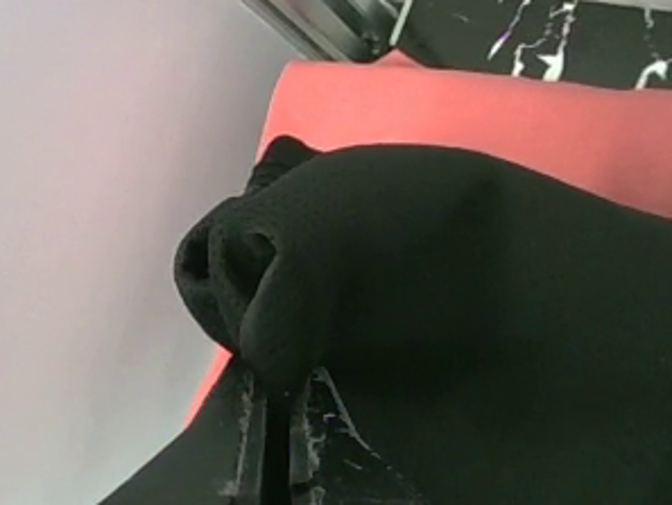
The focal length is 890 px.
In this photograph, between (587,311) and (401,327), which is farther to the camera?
(587,311)

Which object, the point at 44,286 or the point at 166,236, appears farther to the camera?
the point at 166,236

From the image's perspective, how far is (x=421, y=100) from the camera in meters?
0.31

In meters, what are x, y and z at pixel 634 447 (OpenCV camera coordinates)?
(0.072, 0.047, 0.214)

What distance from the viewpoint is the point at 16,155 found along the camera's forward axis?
27.7 cm

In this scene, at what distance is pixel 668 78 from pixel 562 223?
0.406 ft

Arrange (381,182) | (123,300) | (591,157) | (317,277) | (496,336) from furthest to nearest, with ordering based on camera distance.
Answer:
(123,300) → (591,157) → (496,336) → (381,182) → (317,277)

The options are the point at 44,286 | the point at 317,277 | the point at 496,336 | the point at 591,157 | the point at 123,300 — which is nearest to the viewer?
the point at 317,277

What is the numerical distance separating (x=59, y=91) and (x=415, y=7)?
0.14m

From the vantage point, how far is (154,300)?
344 millimetres

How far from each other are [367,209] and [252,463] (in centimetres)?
6.4

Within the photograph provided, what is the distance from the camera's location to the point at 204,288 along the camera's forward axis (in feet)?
0.45

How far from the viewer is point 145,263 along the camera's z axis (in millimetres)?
336

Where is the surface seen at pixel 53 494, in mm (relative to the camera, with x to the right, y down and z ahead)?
(-108, 92, 328)

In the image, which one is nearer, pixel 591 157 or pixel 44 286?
pixel 591 157

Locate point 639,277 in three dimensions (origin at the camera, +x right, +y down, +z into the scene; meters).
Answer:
(0.070, 0.006, 0.207)

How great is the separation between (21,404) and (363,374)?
7.30 inches

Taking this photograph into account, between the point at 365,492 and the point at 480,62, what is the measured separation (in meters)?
0.26

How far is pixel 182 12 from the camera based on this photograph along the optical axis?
316 millimetres

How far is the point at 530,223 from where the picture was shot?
0.19 metres

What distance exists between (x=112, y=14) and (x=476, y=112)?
12.5 cm

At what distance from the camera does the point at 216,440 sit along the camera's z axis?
4.22 inches

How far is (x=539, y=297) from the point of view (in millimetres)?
194
